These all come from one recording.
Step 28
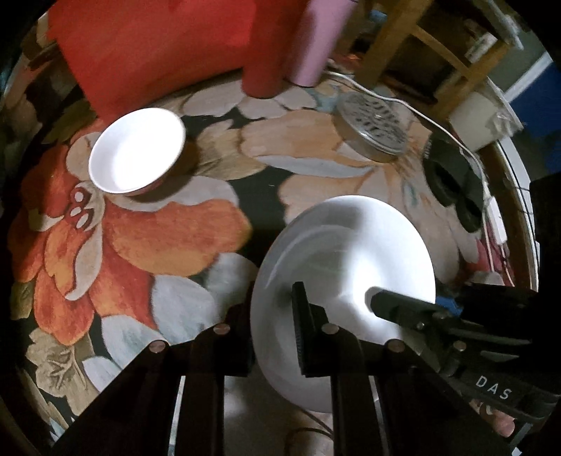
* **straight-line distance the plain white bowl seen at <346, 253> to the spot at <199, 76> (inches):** 12.4
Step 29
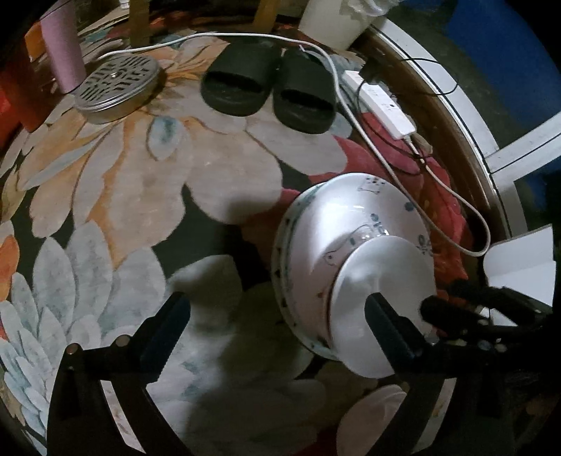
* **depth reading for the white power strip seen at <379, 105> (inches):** 13.0
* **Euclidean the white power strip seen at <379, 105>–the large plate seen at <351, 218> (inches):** 11.0
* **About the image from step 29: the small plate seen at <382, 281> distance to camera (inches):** 6.6
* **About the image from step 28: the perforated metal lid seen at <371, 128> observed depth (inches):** 10.6
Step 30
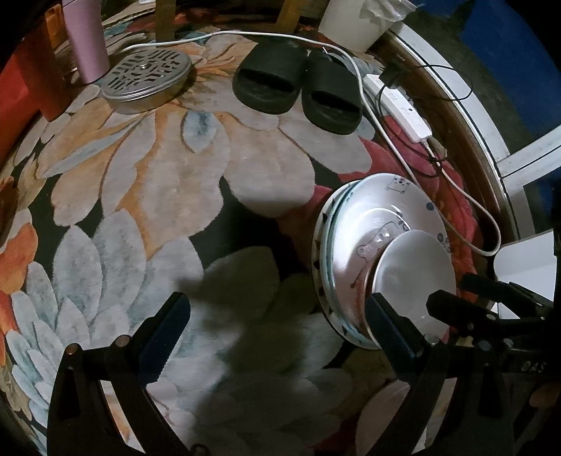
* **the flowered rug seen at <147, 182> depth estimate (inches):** 7.7
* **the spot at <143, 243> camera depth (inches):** 7.2
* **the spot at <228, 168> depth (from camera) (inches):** 8.9
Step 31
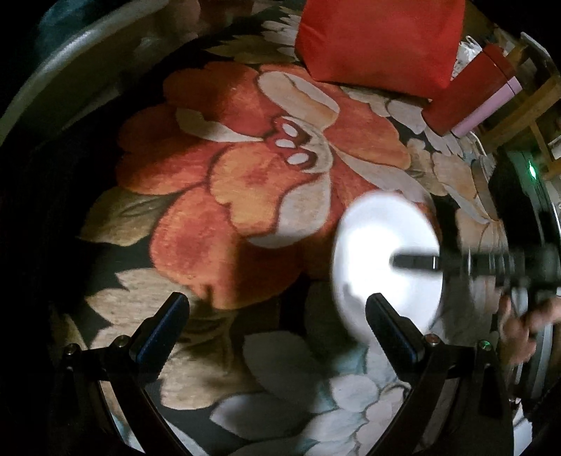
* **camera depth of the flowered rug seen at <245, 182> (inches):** 7.1
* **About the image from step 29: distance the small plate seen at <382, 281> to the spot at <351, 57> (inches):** 23.7
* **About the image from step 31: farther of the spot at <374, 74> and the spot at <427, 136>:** spot at <427, 136>
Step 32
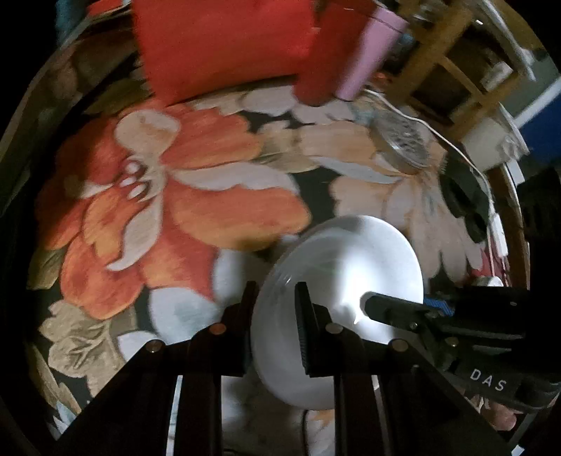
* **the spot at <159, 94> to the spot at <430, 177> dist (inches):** 20.3
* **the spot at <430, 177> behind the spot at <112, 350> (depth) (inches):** 8.4
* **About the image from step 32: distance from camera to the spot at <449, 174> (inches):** 13.8
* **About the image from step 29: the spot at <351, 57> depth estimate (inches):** 16.8
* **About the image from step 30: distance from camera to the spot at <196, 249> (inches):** 7.8
